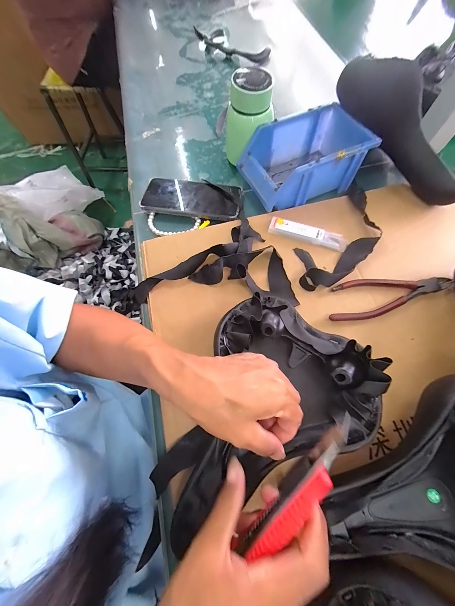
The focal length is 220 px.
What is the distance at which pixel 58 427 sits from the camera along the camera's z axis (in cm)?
19.6

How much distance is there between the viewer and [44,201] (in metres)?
1.153

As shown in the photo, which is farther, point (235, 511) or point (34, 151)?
point (34, 151)

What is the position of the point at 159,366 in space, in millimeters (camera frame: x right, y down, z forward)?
(-53, 50, 177)

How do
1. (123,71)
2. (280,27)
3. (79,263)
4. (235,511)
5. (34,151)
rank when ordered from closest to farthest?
(235,511), (123,71), (280,27), (79,263), (34,151)

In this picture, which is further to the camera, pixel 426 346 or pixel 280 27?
pixel 280 27

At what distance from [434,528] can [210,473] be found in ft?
0.627

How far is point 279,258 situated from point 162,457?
28.6cm

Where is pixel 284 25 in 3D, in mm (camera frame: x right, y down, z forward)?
(205, -997, 806)

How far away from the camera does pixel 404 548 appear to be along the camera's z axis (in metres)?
0.181

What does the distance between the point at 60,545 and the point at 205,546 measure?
0.097 meters

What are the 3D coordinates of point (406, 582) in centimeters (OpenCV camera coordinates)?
(13.2, 20.6, 16.6)

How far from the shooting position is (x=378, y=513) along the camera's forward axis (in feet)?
0.642

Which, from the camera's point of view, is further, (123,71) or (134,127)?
(123,71)

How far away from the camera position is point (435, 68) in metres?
0.458

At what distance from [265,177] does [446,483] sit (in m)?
0.409

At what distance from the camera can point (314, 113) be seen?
0.368 m

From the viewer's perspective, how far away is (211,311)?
31.5 cm

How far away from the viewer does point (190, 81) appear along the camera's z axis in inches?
22.01

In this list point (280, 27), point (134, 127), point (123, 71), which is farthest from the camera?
point (280, 27)

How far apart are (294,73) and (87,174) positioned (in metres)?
1.257

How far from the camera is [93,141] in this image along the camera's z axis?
166.0cm

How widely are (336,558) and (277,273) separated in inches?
11.31
